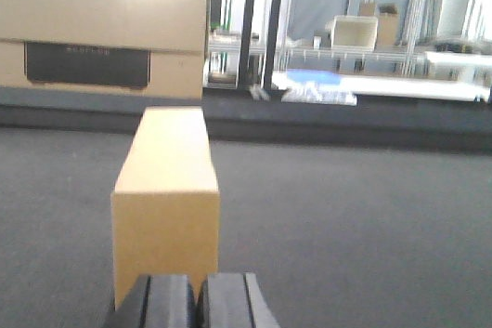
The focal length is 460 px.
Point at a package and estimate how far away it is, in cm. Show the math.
Position in the image: (165, 203)
Opposite edges: (111, 207), (219, 207)
Apparent size = 219 − 111 = 108 px
True size ≈ 5.4 cm
Distance = focal length × true size ÷ apparent size = 460 × 5.4 ÷ 108 = 23.0 cm
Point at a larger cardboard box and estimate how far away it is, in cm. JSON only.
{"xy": [86, 44], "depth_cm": 91.1}
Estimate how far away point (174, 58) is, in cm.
92.3
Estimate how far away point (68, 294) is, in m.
0.397
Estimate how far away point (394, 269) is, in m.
0.466
